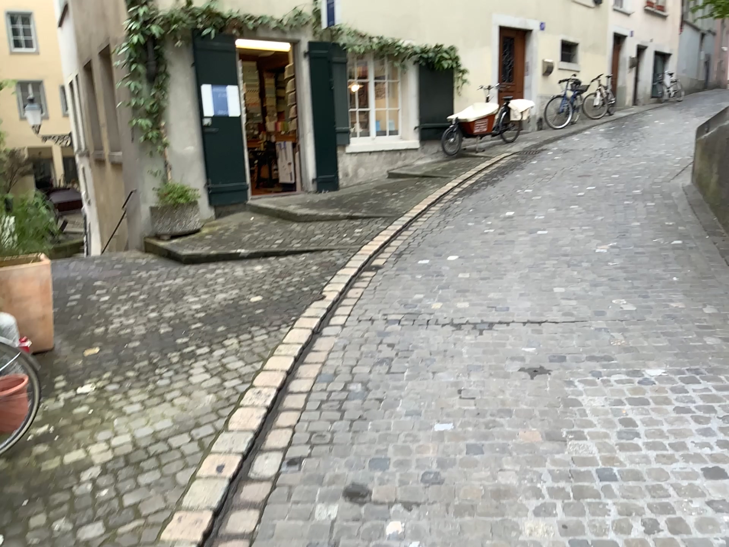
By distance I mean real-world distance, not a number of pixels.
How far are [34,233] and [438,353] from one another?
287 centimetres

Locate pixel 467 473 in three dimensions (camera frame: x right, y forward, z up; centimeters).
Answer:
(45, 248, -82)

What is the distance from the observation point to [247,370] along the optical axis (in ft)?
11.6

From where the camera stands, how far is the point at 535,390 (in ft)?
10.2

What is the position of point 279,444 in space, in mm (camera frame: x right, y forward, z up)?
(-365, 2795, -787)

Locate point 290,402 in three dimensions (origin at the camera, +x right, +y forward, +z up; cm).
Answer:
(-36, 319, -67)

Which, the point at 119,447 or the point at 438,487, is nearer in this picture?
the point at 438,487

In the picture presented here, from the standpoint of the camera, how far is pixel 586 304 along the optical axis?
420cm

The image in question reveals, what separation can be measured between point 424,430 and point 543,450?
542 mm

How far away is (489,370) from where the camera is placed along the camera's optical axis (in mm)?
3377

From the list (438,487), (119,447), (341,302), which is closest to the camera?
(438,487)

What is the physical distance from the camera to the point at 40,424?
311 cm

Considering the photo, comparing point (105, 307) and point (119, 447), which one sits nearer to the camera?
point (119, 447)

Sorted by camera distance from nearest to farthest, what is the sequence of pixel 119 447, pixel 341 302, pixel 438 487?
pixel 438 487, pixel 119 447, pixel 341 302

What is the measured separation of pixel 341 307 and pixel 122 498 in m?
2.41

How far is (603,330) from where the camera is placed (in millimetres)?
3764

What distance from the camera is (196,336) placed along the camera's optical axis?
4.14 meters

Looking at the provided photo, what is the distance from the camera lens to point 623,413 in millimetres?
2816

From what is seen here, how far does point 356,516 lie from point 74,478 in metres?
1.25

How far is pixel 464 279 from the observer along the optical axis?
4.98 metres

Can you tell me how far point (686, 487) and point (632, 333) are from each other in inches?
60.1

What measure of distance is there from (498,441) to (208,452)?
1291 millimetres
